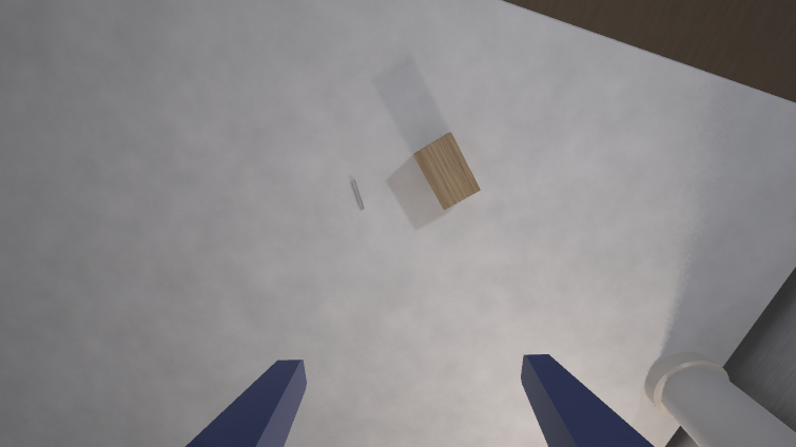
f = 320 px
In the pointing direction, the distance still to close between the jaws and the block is 229mm.
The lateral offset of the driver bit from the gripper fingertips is 57mm left.
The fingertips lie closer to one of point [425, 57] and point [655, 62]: point [425, 57].
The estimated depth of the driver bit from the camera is 341mm.
